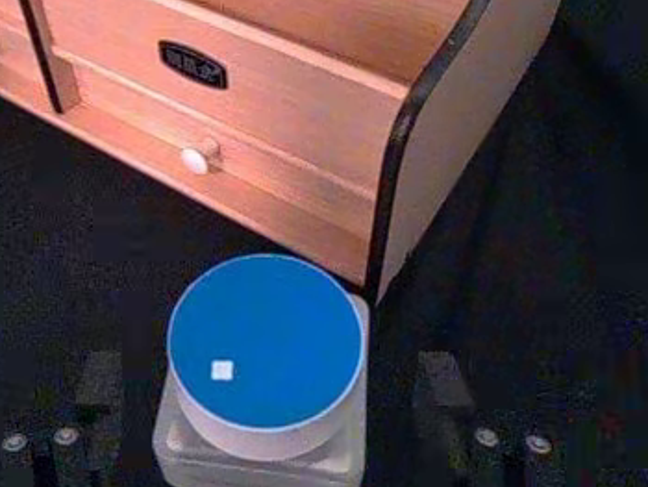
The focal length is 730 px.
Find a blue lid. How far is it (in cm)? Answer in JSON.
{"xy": [267, 332], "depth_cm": 19.8}
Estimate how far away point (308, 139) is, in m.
0.248
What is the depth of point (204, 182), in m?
0.301
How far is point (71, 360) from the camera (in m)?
0.258
